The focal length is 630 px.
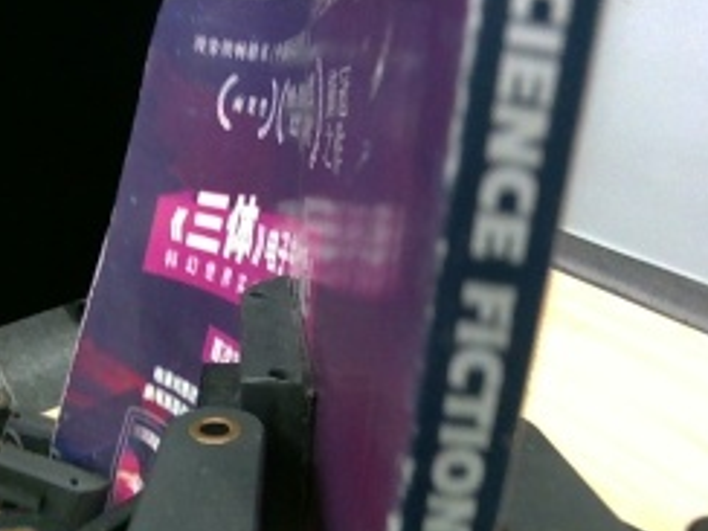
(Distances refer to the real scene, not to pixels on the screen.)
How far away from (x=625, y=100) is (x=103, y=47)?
1121 millimetres

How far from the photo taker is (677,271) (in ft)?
5.05

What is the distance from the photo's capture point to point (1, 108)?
1077mm

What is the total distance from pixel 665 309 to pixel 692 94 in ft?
1.58

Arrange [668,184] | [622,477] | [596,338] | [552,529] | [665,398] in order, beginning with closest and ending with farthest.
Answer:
[552,529] → [622,477] → [665,398] → [596,338] → [668,184]

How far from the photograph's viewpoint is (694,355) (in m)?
0.43

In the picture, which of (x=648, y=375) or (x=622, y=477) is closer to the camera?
(x=622, y=477)

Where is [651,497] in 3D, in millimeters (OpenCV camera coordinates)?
(143, 113, 325)

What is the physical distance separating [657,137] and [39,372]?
1.45 metres

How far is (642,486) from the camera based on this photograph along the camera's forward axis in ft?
1.09

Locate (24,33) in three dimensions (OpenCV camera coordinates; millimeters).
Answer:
(-581, -413, 1051)

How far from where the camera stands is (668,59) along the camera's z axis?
1412 mm

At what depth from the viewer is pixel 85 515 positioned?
183 millimetres

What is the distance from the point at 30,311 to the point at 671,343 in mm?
1263

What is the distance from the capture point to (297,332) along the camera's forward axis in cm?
9.4

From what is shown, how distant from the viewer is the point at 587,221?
167.8 centimetres

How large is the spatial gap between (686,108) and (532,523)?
5.071ft

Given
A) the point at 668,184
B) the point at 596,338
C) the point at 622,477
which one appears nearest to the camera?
the point at 622,477

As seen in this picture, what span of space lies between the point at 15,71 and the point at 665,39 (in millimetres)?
1280

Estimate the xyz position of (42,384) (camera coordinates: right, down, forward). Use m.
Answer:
(-0.684, 0.261, 1.287)

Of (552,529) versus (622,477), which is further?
(622,477)

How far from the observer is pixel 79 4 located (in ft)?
3.59
